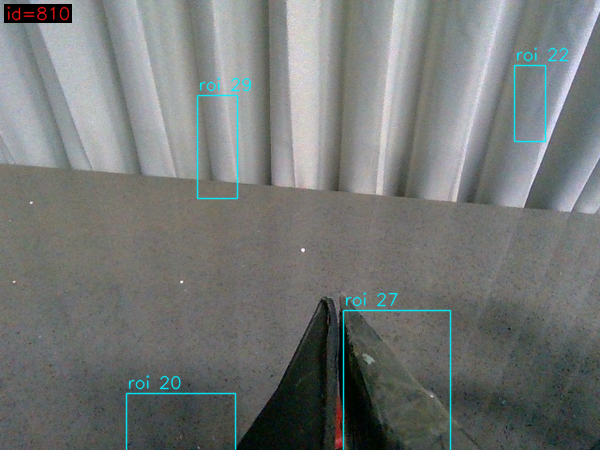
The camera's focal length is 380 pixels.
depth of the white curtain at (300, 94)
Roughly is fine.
599 mm.

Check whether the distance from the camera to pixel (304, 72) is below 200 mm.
No.

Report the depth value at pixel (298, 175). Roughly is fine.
671 mm.

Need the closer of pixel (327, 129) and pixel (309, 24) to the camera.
Pixel (309, 24).

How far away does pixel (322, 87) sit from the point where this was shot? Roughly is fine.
611 mm.

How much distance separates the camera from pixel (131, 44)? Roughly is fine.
588 mm.

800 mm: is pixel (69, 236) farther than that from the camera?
No.

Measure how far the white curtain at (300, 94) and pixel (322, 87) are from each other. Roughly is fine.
40 mm.

